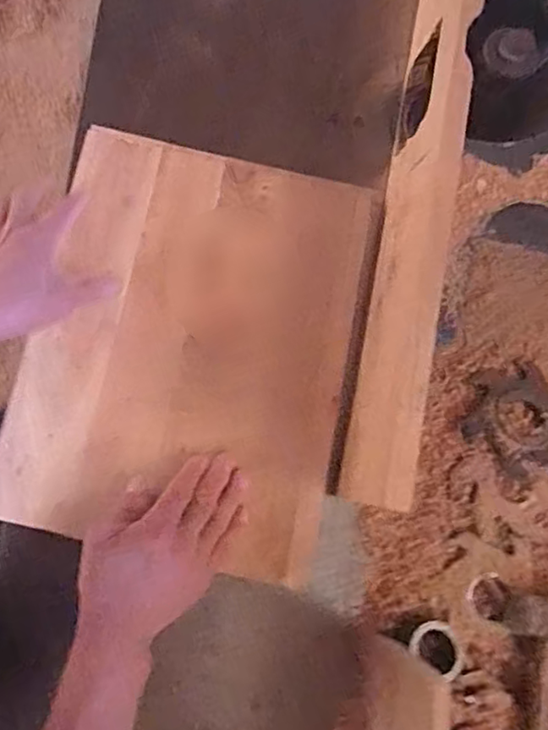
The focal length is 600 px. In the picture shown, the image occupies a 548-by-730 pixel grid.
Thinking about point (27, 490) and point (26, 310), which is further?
point (27, 490)

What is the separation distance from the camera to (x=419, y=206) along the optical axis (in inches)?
21.38

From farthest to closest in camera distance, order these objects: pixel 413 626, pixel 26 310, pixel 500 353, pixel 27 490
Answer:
pixel 500 353
pixel 413 626
pixel 27 490
pixel 26 310

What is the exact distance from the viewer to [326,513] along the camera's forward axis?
1.891 ft

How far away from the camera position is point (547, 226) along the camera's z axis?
653 mm

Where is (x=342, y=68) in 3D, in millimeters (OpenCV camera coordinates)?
(67, -324, 648)

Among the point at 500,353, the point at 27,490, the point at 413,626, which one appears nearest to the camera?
the point at 27,490

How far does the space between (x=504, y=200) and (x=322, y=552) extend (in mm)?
343

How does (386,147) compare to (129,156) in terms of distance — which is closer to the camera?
(129,156)

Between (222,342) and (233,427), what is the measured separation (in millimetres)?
80

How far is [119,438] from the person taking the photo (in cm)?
53.1

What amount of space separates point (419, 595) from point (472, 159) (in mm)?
376

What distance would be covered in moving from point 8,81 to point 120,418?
1.20 meters

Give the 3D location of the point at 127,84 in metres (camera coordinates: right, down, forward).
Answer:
(-0.160, -0.303, 0.602)

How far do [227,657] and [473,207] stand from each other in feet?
1.44

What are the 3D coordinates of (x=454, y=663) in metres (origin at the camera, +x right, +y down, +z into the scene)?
(0.142, 0.245, 0.551)

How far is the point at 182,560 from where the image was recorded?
0.48 meters

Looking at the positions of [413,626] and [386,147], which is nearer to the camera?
[413,626]

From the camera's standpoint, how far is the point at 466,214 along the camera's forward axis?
1.695 ft

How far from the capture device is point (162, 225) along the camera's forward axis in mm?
564

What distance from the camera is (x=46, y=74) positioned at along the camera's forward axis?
1.41 m

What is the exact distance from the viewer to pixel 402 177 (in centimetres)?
57.9

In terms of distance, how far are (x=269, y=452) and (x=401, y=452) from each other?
131mm
